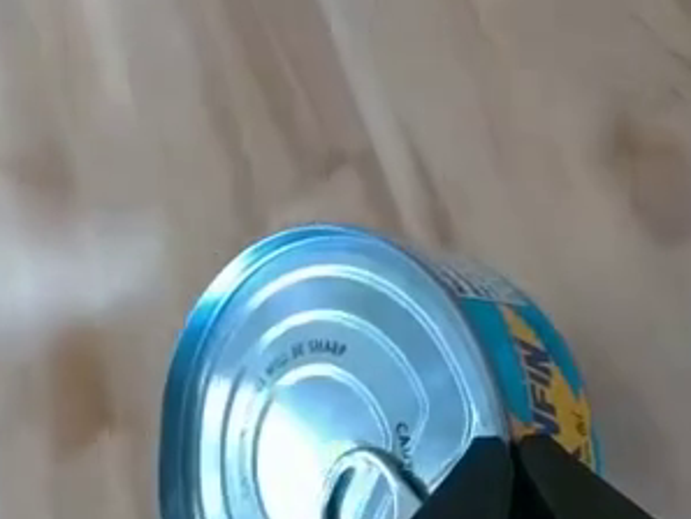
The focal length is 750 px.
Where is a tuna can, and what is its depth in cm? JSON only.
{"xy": [367, 353], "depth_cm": 12.6}
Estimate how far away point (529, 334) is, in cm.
12.6
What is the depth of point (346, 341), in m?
0.129
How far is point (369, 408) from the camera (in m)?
0.125
